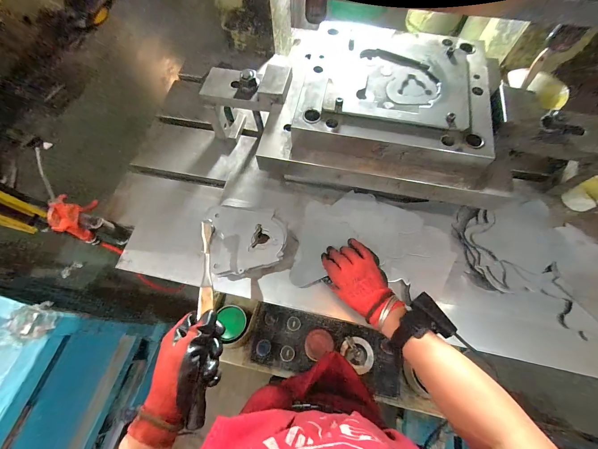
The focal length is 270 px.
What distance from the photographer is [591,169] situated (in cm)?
51.8

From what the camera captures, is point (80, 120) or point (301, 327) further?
point (80, 120)

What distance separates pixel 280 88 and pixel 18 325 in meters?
0.662

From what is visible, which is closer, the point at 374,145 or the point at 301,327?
the point at 374,145

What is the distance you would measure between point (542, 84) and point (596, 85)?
16.8cm

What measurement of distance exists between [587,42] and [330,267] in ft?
2.616

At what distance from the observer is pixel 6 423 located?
0.491 m

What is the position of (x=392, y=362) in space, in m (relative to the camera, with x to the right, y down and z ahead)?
(0.187, 0.275, 0.531)

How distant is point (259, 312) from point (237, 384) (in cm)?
77.9

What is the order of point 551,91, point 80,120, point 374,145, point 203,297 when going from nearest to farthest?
point 203,297 < point 374,145 < point 551,91 < point 80,120

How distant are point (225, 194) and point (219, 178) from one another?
1.95 inches

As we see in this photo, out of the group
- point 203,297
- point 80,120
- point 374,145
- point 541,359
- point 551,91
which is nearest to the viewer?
point 203,297

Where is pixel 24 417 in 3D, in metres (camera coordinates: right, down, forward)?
(-0.557, 0.391, 0.538)

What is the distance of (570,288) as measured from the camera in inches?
19.20

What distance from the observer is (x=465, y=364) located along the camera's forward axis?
330mm

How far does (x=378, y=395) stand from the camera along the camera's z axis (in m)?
0.517

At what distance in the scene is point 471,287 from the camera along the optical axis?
53.0cm

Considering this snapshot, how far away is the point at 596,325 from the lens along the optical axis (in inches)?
18.87

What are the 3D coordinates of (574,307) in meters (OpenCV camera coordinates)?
(0.517, 0.156, 0.497)

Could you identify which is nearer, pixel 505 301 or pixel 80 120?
pixel 505 301

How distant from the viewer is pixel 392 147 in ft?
1.426

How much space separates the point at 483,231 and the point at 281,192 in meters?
0.426

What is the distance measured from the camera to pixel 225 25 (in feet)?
2.409
